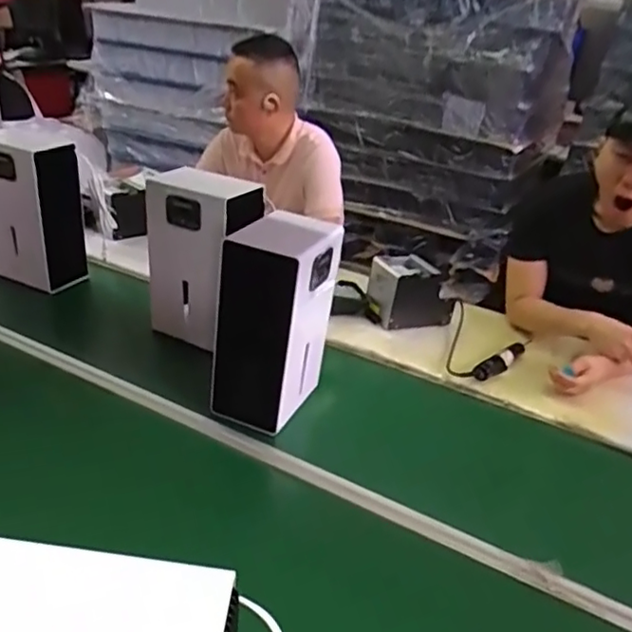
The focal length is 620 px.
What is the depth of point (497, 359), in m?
1.355
